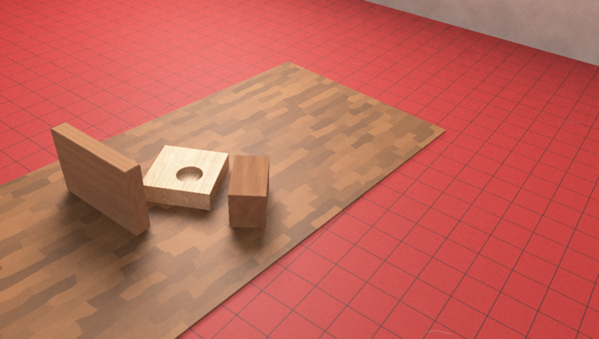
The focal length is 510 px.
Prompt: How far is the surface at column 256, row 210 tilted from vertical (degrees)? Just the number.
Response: 0

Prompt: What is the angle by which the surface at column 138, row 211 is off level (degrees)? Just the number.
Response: 90

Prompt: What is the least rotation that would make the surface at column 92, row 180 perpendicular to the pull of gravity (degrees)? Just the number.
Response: 90

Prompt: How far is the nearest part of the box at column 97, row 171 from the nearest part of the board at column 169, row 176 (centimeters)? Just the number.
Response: 1.8

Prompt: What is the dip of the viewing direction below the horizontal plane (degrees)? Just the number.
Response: 37

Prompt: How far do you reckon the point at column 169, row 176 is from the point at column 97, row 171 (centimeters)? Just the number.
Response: 6.8

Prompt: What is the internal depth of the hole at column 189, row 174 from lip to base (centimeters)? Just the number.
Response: 0.7

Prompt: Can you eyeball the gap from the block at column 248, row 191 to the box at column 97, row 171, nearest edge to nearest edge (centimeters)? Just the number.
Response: 6.7

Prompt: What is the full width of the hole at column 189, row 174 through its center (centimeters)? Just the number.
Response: 2.5

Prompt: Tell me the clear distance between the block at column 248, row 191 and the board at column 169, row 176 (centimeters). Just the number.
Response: 1.4

